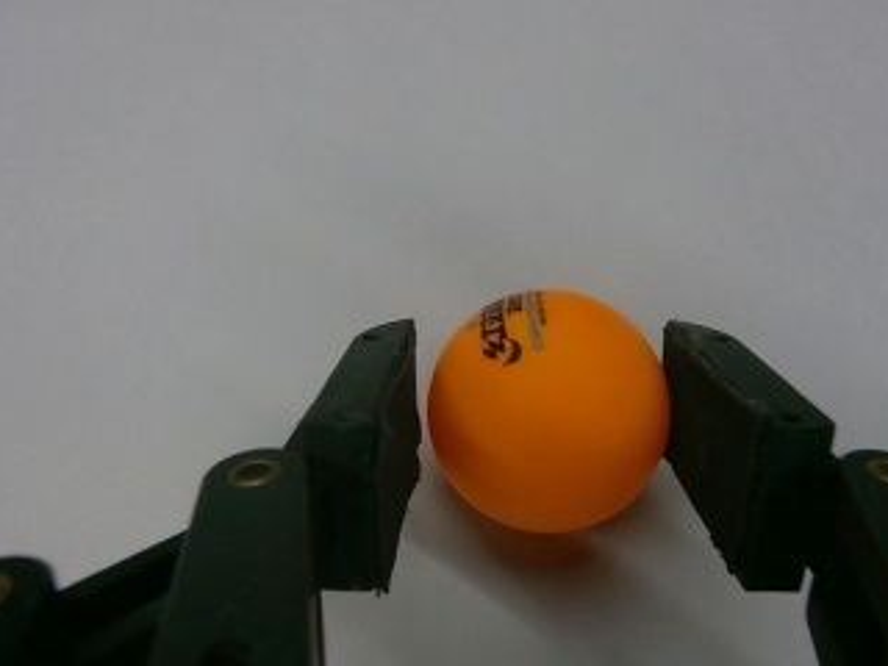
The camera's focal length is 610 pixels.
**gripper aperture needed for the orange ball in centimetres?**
3.4 centimetres.

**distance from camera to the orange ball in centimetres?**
7.8 centimetres.

